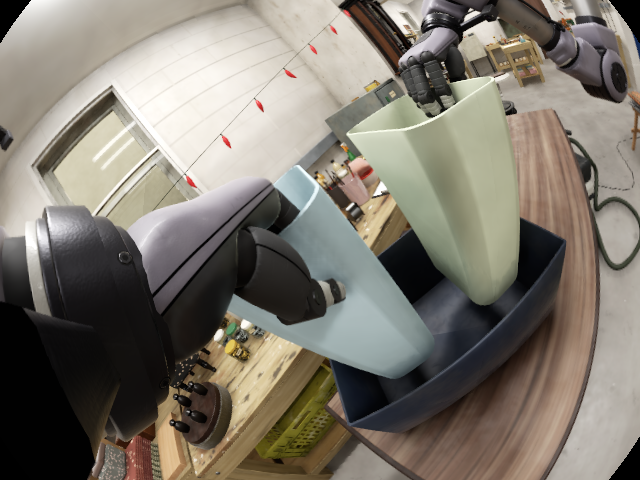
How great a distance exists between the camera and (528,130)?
0.61 m

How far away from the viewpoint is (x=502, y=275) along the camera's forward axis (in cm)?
24.1

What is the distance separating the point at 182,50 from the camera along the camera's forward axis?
45.73 inches

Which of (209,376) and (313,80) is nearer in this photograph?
(209,376)

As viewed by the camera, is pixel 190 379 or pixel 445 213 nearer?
pixel 445 213

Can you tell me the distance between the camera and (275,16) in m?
1.46

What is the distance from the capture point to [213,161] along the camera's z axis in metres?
1.43

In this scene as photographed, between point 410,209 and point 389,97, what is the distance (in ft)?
5.31

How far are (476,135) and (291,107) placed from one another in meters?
2.00

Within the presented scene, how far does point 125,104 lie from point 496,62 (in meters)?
7.54

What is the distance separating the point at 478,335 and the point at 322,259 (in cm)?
42.4

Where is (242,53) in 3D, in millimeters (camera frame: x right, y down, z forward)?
(-699, -1682, 1469)

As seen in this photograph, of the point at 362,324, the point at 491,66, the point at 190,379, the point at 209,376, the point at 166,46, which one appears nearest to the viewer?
the point at 362,324

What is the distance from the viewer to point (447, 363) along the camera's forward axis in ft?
1.19

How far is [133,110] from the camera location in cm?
102.7

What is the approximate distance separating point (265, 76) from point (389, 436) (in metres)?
2.35

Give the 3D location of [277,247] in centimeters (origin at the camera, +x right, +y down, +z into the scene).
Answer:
(-1.6, 0.3, 8.3)

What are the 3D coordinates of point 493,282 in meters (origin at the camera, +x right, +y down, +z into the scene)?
(0.236, 0.058, 0.241)

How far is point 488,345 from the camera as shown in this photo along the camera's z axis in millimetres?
213

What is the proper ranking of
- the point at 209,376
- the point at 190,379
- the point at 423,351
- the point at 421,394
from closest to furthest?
the point at 421,394 < the point at 423,351 < the point at 209,376 < the point at 190,379

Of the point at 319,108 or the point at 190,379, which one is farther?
the point at 319,108

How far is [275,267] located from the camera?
8.0 cm

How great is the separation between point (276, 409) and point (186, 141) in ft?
5.46
